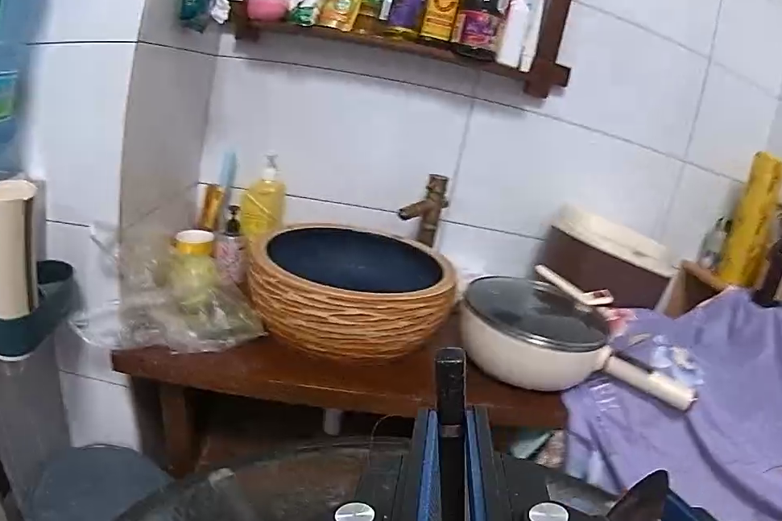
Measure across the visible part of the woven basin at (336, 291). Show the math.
Actual size: about 35.5 cm
Edge pixels: (249, 285), (454, 300)
Apparent size = sqrt((454 - 249)^2 + (300 - 285)^2) = 206 px
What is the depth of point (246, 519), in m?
0.471
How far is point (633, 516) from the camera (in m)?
0.208
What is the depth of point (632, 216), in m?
1.243
